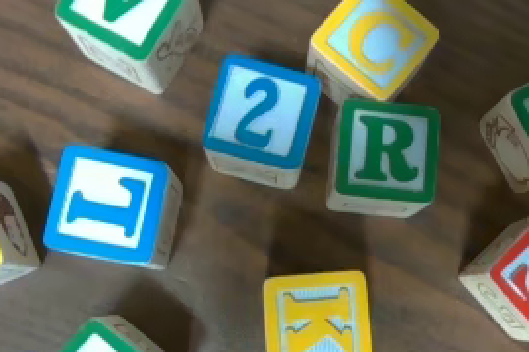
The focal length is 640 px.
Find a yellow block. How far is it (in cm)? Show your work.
Pixel: (315, 303)
Edge pixels: (267, 331), (369, 322)
Apparent size = √((369 - 267)² + (331 - 322)²) = 102 px
Real size ≈ 2.9 cm
Distance from the camera = focal length · real size / apparent size = 640 · 2.9 / 102 = 18.2 cm
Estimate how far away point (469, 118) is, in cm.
22.6
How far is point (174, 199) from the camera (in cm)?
19.7
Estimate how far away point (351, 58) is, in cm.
19.1
